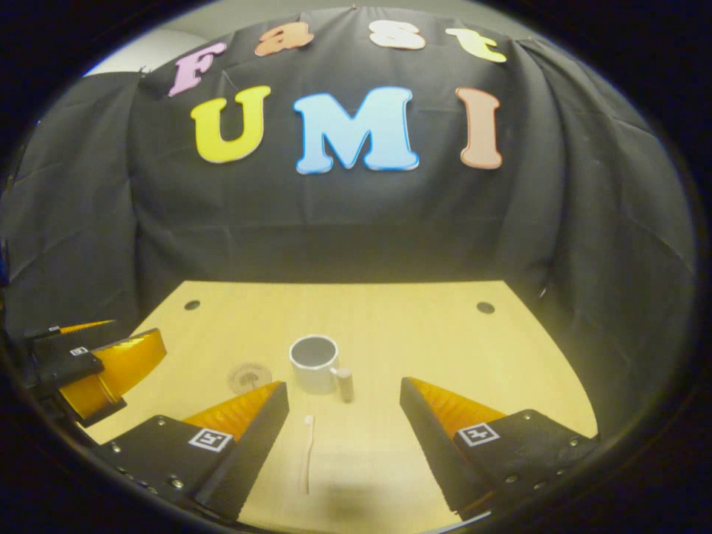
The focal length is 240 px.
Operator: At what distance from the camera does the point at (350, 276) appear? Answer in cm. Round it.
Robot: 78 centimetres
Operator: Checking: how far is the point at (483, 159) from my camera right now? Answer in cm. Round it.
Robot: 60 centimetres
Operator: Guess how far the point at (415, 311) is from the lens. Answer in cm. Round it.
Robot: 61 centimetres
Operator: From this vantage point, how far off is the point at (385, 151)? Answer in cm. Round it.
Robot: 61 centimetres
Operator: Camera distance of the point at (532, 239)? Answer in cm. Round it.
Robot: 68 centimetres
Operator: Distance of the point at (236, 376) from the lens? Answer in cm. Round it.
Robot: 39 centimetres
